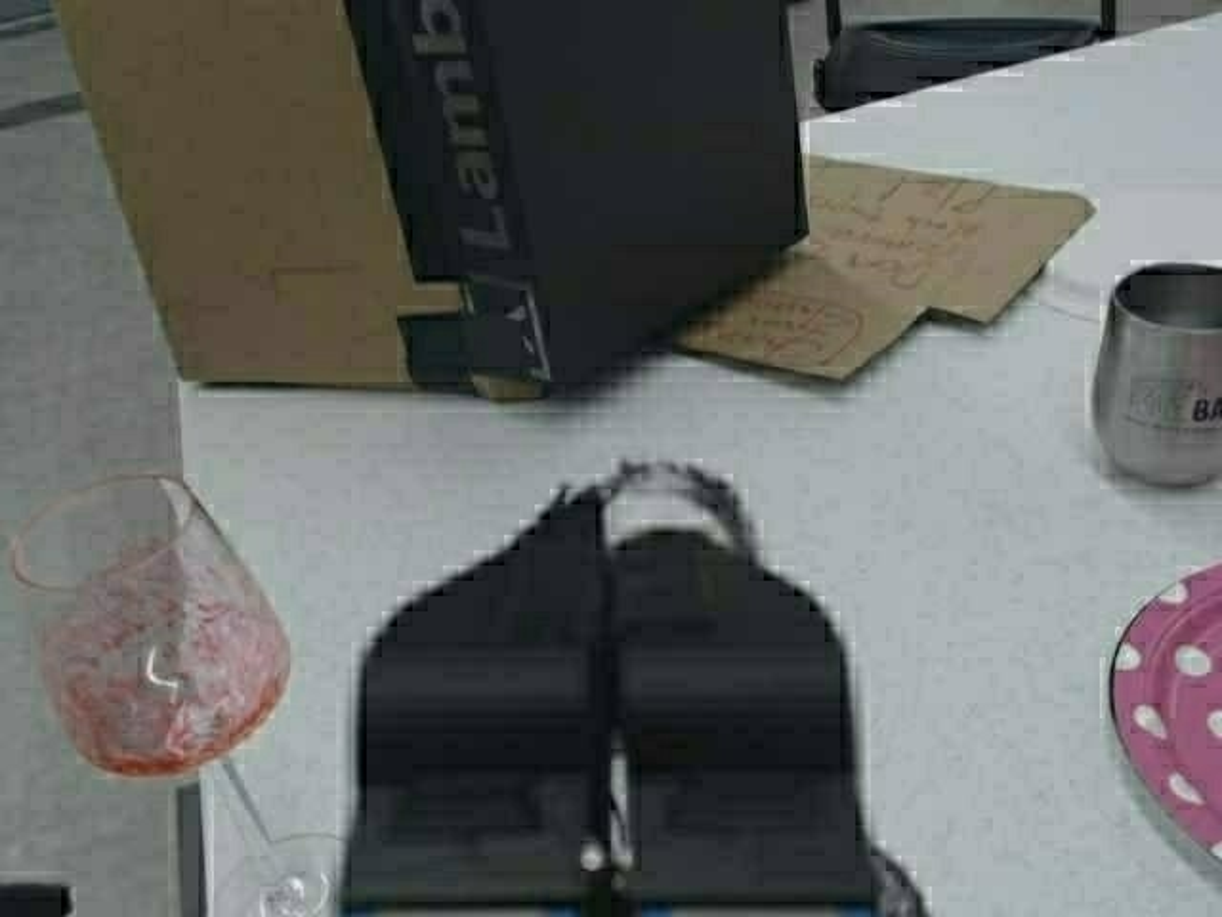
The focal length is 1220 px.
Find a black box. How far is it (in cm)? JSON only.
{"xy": [571, 170], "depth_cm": 70.9}
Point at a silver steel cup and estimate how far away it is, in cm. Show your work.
Pixel: (1161, 373)
Edge pixels: (1156, 264), (1156, 484)
Span in pixels = 484 − 264 = 220 px
Actual span ≈ 11.9 cm
Distance = focal length × actual span ÷ span in pixels = 1220 × 11.9 ÷ 220 = 66.0 cm
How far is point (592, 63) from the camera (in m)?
0.700
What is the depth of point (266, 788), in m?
0.565
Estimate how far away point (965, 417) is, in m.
0.734
